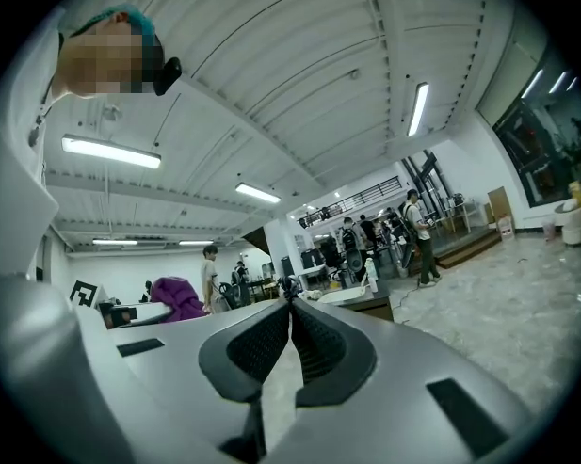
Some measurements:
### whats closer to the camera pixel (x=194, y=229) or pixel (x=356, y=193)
Pixel (x=194, y=229).

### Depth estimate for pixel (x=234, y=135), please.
~1.57 metres.

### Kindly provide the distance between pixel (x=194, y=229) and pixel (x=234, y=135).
~3.44 metres.

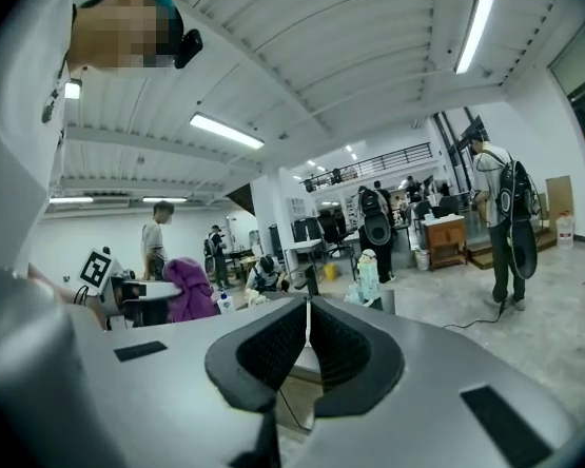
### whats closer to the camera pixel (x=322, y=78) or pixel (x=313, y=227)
Pixel (x=322, y=78).

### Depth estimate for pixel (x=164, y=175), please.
~3.02 metres.

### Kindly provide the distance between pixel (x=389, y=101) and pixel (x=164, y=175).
~4.74 metres.

